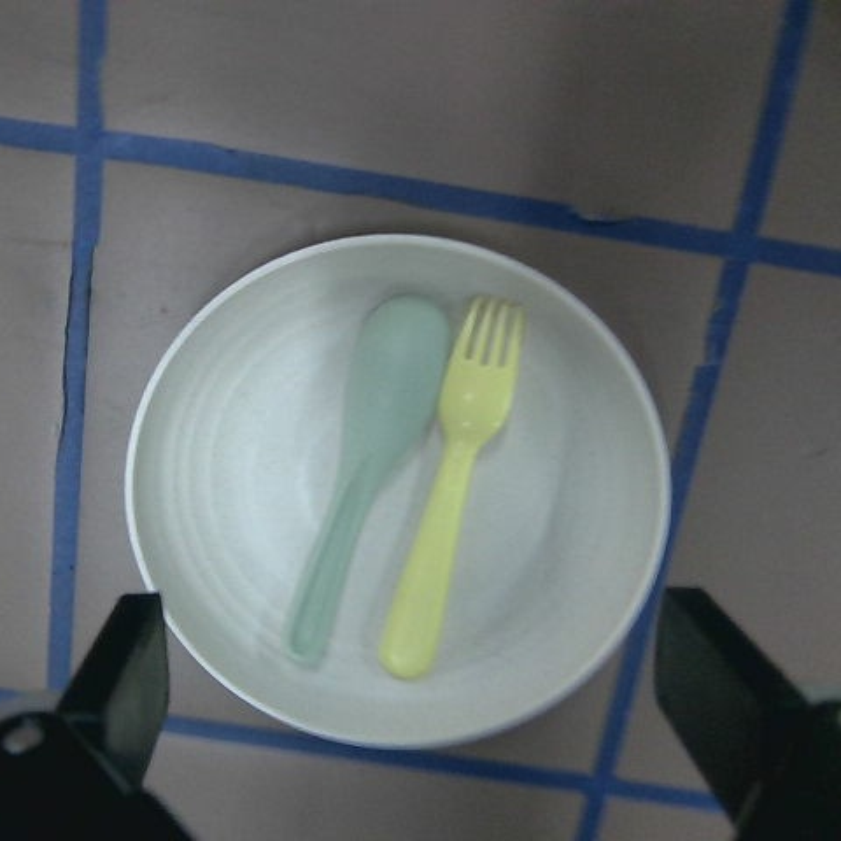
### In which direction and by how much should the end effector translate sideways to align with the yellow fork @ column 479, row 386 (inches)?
right by 1.3

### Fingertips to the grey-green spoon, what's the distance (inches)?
6.5

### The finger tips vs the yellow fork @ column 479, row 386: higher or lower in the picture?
lower

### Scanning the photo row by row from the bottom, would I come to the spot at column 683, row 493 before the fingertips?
no

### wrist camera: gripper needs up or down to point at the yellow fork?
up

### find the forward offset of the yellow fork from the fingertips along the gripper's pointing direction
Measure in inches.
6.0

